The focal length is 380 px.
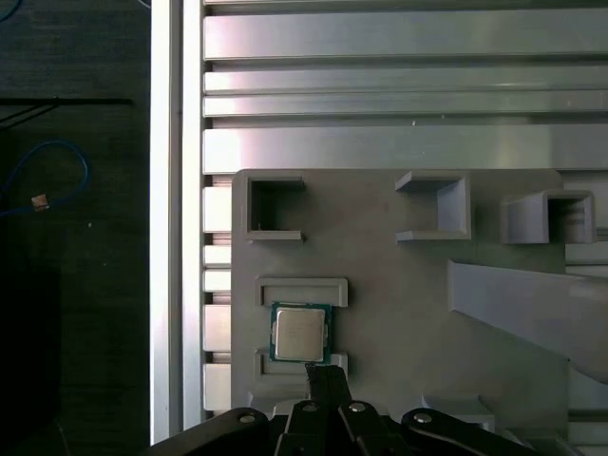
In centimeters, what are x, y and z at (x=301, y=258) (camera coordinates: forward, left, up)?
(24.6, 0.2, -1.7)

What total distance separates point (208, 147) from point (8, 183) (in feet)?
4.06

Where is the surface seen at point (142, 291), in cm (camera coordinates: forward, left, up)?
(111.8, 48.5, -17.5)

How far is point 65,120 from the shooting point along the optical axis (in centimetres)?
115.5

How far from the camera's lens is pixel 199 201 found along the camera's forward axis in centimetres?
25.6

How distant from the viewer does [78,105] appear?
45.40 inches

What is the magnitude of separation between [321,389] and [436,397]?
144 millimetres

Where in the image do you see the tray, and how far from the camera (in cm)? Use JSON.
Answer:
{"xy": [400, 284], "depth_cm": 24.4}

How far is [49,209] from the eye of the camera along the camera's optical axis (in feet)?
3.75

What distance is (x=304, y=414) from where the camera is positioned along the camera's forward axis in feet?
0.35

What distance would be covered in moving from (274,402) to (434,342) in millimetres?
109

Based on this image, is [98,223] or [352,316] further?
[98,223]

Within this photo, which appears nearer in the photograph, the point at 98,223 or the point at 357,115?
the point at 357,115

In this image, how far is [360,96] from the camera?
25.6cm

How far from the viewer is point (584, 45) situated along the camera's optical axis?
0.25 m

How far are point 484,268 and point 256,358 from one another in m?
0.14

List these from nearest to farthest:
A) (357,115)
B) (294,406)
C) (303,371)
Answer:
(294,406) < (303,371) < (357,115)

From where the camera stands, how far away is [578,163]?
0.25m

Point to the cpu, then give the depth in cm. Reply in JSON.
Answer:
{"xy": [299, 333], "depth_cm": 23.1}
